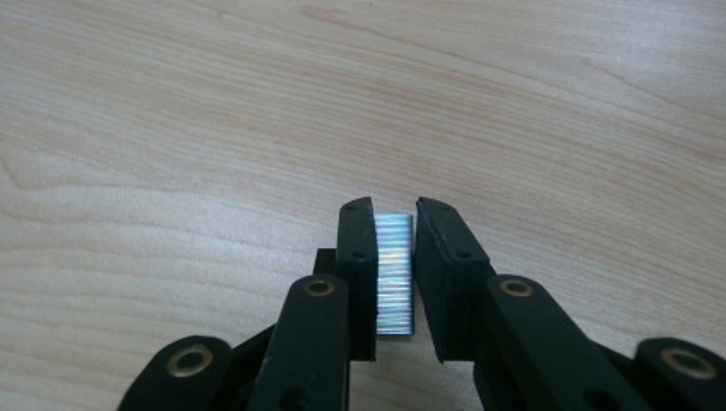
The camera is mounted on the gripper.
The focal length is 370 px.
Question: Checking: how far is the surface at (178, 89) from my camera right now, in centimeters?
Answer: 14.7 cm

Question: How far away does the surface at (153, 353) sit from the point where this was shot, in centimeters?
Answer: 11.2 cm

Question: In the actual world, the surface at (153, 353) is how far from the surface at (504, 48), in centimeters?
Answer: 16.6 cm

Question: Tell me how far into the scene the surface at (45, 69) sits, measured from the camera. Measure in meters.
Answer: 0.154 m

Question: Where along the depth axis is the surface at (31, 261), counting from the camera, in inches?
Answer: 4.9 in

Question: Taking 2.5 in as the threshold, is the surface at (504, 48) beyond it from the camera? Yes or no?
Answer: Yes

